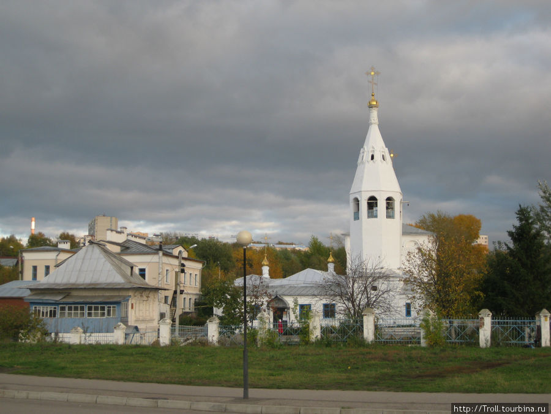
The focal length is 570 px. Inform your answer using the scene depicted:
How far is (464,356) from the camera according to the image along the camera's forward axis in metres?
17.8

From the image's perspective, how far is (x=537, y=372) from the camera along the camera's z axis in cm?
1434

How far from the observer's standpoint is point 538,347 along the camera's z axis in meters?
20.3

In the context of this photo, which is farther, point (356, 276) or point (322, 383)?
point (356, 276)

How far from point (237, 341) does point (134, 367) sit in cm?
723

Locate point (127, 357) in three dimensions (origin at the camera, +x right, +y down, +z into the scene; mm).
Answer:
(-4875, 4965, 18750)

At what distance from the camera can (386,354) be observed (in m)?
18.2

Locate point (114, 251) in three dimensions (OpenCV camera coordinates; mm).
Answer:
(-12646, 3469, 44750)

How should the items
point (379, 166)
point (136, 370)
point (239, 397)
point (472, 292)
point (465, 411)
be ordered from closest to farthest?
point (465, 411) → point (239, 397) → point (136, 370) → point (472, 292) → point (379, 166)

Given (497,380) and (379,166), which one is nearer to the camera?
(497,380)

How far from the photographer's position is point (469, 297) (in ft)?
89.1

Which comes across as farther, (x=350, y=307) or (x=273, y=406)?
(x=350, y=307)

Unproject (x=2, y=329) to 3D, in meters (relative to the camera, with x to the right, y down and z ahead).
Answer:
(-11.42, 5.13, 23.81)

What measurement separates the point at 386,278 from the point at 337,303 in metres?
5.64

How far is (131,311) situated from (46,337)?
7347 mm

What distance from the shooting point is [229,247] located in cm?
7881

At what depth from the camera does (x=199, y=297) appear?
52.5m

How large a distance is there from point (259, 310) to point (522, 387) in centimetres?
2208

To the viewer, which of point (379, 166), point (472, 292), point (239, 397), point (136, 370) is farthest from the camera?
point (379, 166)

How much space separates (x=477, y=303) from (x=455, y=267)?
78.5 inches

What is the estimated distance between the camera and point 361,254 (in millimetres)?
40781

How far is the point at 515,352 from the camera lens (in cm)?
1858

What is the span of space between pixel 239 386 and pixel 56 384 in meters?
4.37
